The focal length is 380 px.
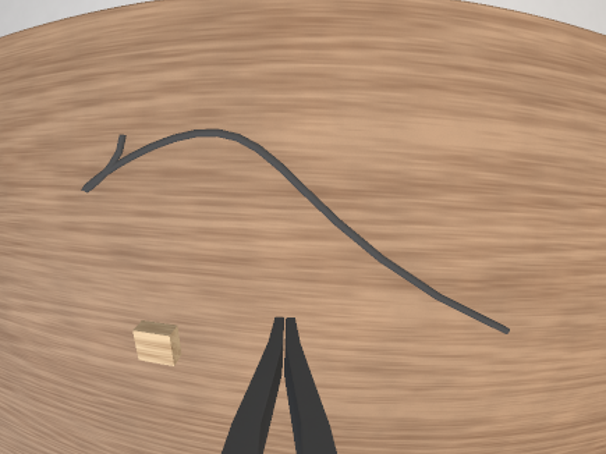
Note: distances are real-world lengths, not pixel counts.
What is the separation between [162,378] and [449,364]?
9.80 inches

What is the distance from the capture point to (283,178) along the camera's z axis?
0.25m

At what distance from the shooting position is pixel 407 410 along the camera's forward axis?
11.72 inches

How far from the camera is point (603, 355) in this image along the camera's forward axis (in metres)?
0.27

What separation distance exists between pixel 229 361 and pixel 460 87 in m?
0.27

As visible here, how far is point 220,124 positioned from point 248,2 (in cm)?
8.6

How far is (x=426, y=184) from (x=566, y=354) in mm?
212

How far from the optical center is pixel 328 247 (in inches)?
10.32

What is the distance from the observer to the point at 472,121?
0.23m

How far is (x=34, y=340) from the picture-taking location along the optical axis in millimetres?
318

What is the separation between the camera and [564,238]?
245mm

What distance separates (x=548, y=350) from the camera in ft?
0.89

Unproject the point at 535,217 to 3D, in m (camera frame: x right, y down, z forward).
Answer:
(0.171, -0.006, 0.244)

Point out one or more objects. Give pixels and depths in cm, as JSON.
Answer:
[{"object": "block", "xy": [158, 343], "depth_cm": 27.8}]

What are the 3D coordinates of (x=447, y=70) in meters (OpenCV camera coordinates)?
(0.096, -0.101, 0.222)
